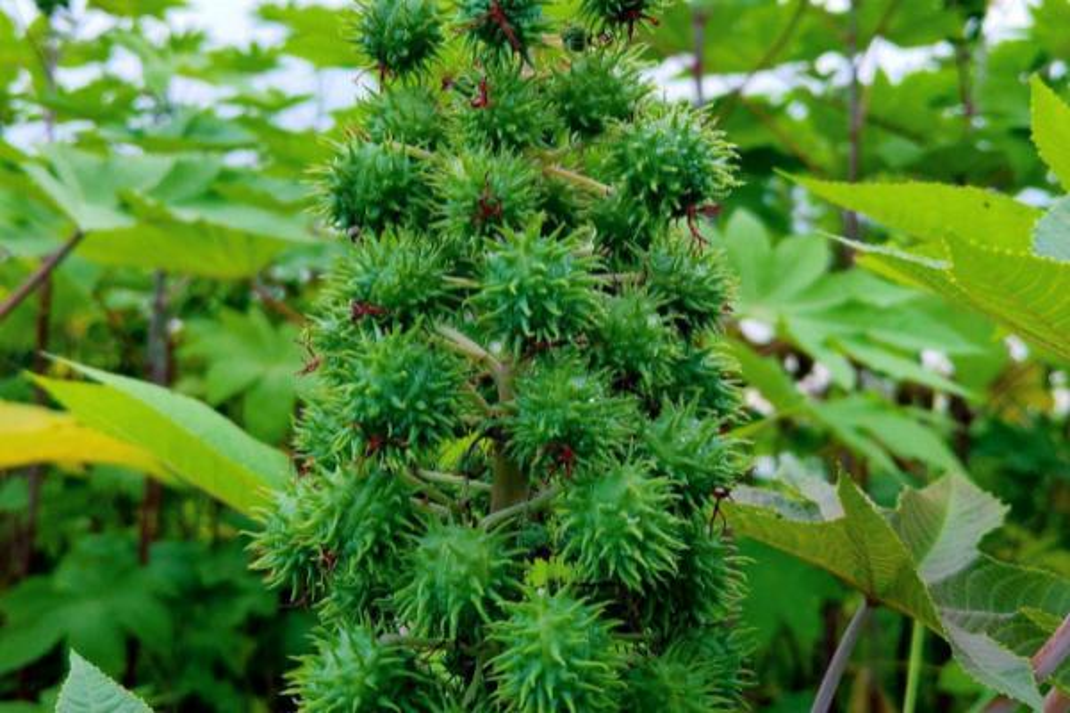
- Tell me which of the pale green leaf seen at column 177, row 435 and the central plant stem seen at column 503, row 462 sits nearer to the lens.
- The central plant stem is the nearer one.
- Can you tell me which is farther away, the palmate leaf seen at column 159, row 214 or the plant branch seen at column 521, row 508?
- The palmate leaf is the farther one.
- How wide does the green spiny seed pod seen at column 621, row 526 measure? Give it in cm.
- That'd be about 2.4 cm.
